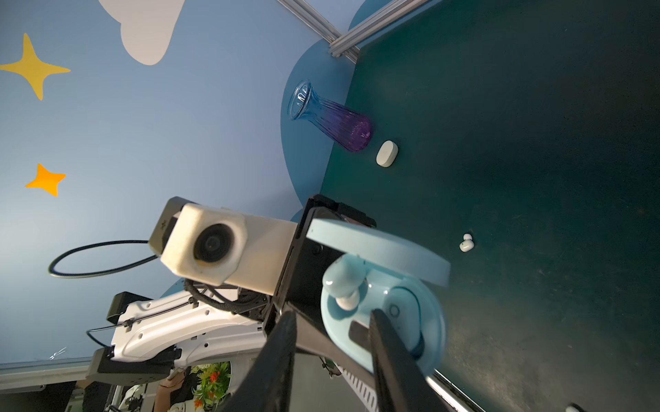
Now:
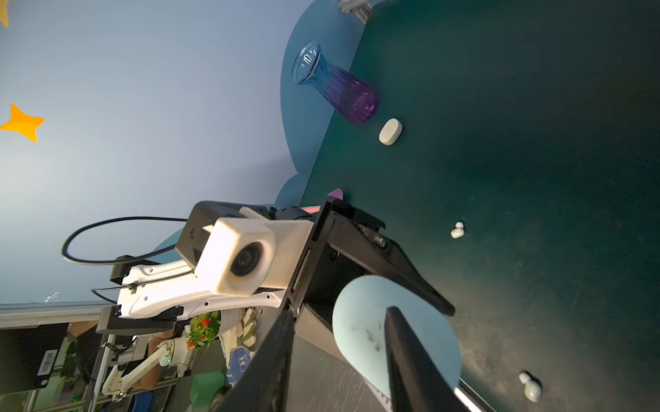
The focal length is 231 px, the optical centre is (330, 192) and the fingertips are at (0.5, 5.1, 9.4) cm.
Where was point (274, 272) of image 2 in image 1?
[252, 268]
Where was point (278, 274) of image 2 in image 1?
[259, 274]
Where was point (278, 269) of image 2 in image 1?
[258, 268]
